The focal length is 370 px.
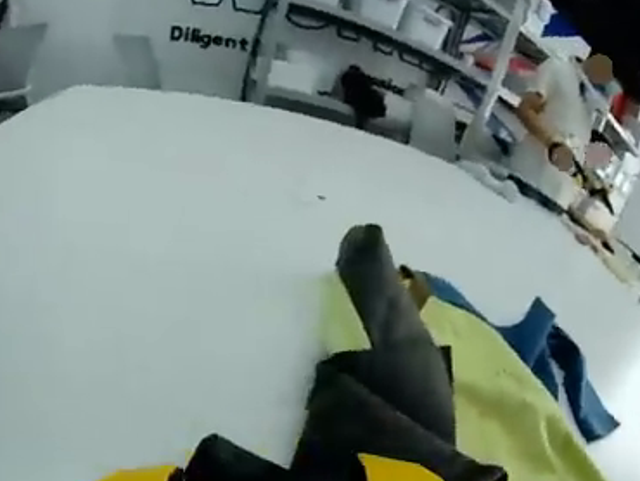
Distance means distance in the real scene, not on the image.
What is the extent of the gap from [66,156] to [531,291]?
2.026ft

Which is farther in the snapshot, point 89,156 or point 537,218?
point 537,218

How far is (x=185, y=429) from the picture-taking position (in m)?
0.14

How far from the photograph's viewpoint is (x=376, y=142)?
955 mm

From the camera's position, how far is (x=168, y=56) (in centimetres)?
209.6

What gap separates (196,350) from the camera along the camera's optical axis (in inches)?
7.20

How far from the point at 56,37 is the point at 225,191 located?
7.567 feet

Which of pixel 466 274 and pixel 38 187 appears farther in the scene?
pixel 466 274

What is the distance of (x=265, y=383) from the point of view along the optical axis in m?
0.18

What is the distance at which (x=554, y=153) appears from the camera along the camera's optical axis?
125.0 cm

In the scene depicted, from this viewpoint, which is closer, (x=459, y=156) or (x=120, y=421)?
(x=120, y=421)

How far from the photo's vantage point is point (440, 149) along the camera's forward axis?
2138 millimetres

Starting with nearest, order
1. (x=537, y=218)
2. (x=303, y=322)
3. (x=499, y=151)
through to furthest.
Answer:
(x=303, y=322) < (x=537, y=218) < (x=499, y=151)

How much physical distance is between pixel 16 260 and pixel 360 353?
230 millimetres

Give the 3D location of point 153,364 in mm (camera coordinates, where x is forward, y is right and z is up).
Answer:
(164, -84, -62)

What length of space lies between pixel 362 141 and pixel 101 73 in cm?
201.3

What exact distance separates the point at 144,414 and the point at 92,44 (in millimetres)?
2518

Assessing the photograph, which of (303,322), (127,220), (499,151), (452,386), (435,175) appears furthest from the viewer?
(499,151)

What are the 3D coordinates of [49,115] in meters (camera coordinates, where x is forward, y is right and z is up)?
(0.478, -0.445, 0.240)

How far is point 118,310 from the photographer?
0.18m

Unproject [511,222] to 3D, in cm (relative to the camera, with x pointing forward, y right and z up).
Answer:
(76.9, 44.4, 5.6)

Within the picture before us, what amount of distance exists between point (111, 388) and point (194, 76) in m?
2.52

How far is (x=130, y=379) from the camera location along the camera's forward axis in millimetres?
151
